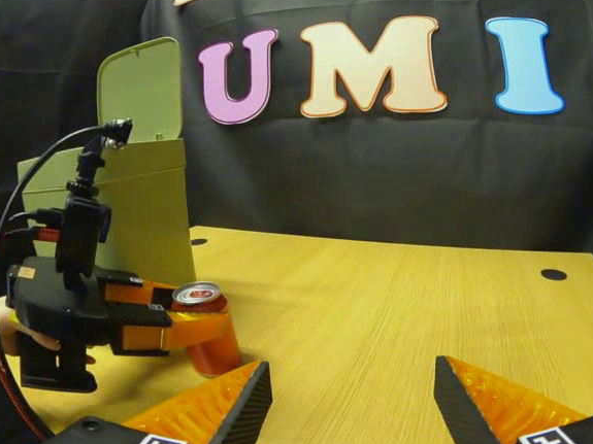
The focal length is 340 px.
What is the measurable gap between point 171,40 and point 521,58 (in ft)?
2.302

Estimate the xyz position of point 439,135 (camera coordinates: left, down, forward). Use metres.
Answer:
(-0.313, -0.227, 0.690)

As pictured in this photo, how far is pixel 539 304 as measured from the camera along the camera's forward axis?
1.331ft

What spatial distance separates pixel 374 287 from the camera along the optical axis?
1.742 feet

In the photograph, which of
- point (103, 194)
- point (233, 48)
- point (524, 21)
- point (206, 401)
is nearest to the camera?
point (206, 401)

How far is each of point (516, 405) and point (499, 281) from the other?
0.506 metres

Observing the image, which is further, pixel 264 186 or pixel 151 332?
pixel 264 186

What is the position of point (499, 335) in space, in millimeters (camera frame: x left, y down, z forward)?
(-252, 160, 348)

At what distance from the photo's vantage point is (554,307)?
0.388 meters

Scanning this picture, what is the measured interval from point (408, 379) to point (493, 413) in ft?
0.809

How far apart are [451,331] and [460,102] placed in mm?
566

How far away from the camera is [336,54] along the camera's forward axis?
0.751 m

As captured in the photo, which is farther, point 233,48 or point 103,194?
point 233,48

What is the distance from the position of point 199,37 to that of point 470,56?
2.637 ft

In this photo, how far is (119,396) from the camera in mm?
281

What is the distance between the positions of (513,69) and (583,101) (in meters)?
0.184

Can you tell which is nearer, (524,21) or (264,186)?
(524,21)

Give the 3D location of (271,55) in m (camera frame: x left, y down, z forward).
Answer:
(0.083, -0.518, 0.827)

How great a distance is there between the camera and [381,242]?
80.3 cm

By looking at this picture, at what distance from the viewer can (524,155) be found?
24.06 inches

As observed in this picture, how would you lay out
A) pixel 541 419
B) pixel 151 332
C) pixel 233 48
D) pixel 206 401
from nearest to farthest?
1. pixel 541 419
2. pixel 206 401
3. pixel 151 332
4. pixel 233 48

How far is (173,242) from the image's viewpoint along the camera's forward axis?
1.390ft

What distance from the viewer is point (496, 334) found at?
0.354 m
